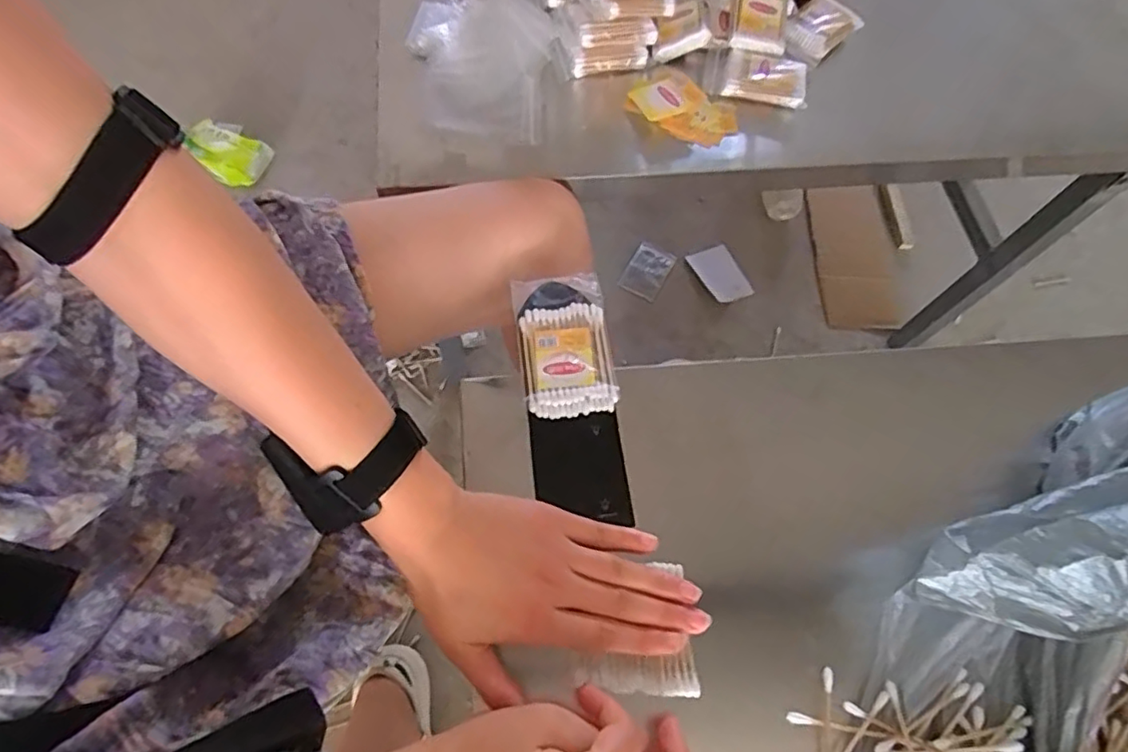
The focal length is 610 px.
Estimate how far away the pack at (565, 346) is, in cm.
42.6
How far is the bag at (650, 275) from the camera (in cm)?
104.0
